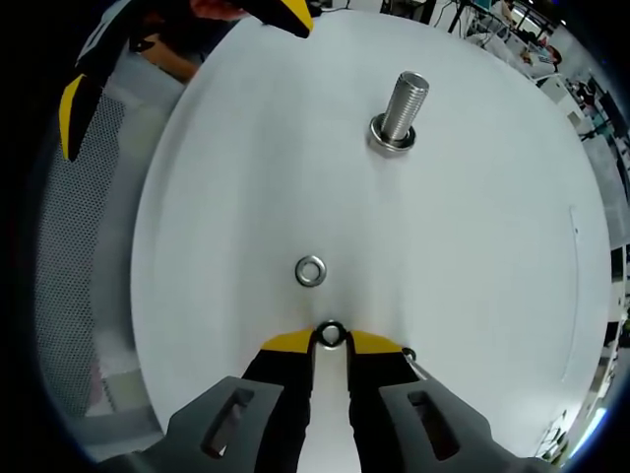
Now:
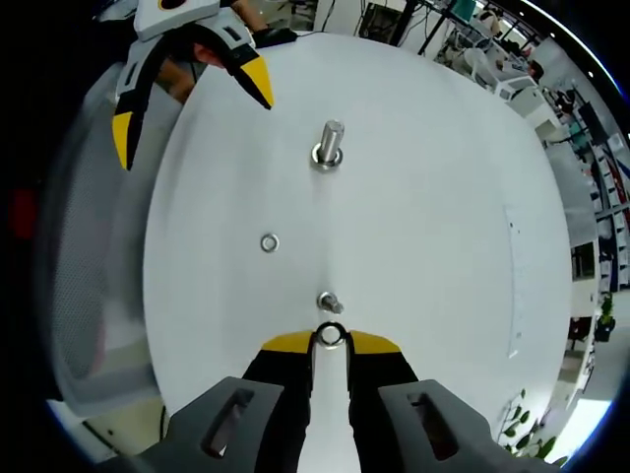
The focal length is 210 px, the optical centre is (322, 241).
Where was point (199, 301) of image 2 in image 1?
[201, 348]
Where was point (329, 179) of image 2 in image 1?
[395, 164]
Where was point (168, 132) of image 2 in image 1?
[169, 114]
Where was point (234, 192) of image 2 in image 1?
[251, 185]
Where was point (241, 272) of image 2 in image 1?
[262, 313]
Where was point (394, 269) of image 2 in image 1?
[481, 300]
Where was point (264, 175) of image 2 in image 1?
[297, 160]
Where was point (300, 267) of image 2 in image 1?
[358, 306]
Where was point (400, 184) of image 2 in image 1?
[482, 180]
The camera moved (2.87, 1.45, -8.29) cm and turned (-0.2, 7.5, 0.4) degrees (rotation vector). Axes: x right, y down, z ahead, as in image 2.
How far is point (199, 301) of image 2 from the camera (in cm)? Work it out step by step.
Same point in image 1: (201, 348)
Lens distortion: too large to triangulate
Depth by eye ~ 19.1 cm
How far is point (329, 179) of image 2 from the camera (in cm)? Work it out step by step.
Same point in image 1: (395, 164)
Lens distortion: too large to triangulate
Depth by eye ~ 23.5 cm
